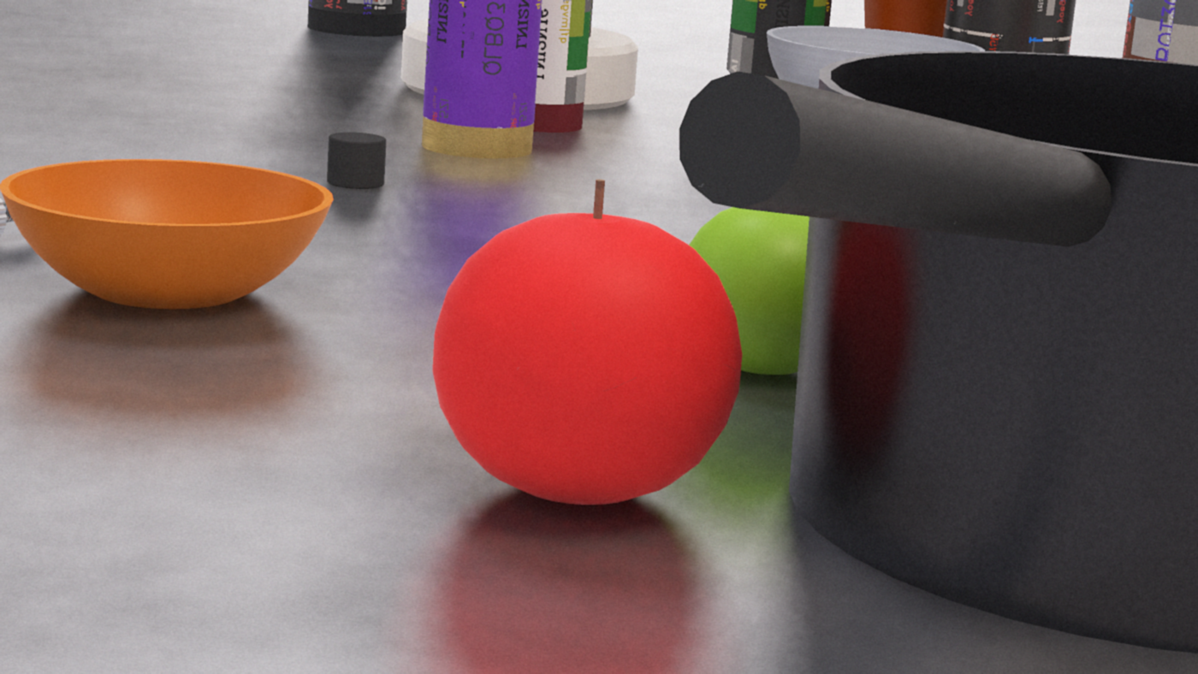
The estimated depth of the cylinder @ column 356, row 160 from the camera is 96.4 cm.
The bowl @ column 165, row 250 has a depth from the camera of 71.2 cm.
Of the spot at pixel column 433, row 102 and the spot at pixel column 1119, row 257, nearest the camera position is the spot at pixel column 1119, row 257.
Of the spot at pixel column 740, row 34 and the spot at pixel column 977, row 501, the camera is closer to the spot at pixel column 977, row 501.
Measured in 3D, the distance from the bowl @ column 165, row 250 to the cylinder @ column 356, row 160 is 26.0 cm.
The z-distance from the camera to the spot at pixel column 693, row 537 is 56.3 cm.
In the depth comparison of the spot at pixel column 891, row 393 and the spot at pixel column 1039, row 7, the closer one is the spot at pixel column 891, row 393.
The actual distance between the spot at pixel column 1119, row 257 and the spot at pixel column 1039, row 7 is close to 81.2 cm.
